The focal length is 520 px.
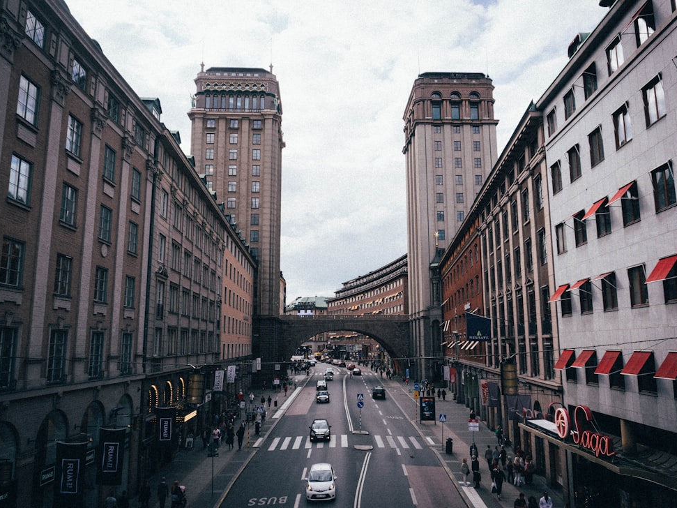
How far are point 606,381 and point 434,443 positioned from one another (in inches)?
779

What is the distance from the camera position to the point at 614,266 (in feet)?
75.1

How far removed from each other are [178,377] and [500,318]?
26152 millimetres

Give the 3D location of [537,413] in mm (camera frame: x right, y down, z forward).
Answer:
(12060, 9664, 31046)

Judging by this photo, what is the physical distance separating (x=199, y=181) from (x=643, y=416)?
36804mm

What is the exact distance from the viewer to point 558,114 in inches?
1148

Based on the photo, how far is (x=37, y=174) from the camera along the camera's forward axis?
21.2 metres

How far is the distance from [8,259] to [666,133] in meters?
24.8

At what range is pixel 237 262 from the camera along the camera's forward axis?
2758 inches

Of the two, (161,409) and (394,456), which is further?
(394,456)

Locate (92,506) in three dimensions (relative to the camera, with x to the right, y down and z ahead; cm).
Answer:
(-1183, 1216, 2500)

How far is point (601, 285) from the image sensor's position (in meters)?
24.2

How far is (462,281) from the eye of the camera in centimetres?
6381

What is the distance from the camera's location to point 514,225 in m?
38.2

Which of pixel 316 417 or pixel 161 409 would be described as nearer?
pixel 161 409

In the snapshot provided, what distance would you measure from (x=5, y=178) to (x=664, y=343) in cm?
2513

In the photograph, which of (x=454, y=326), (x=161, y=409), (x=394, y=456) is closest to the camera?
(x=161, y=409)

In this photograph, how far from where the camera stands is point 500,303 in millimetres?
43270

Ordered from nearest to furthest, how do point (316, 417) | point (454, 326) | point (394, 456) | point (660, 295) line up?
point (660, 295)
point (394, 456)
point (316, 417)
point (454, 326)

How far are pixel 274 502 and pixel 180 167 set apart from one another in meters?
26.1

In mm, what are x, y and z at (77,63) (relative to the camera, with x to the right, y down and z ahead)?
(-12366, -9025, 24608)

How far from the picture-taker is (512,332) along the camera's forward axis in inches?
1544

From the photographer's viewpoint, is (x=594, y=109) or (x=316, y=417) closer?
(x=594, y=109)
